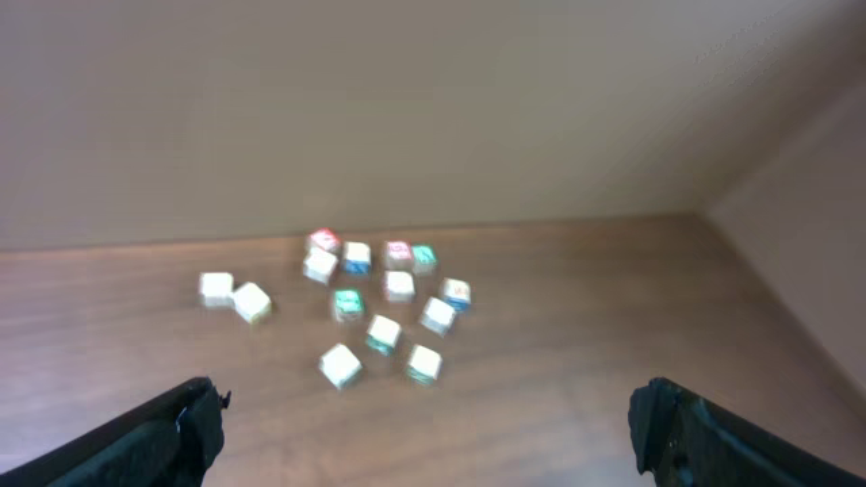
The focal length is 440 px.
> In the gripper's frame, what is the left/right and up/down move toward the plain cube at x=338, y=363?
11.0 cm left, then 27.0 cm down
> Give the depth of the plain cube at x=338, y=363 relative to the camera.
50.0 cm
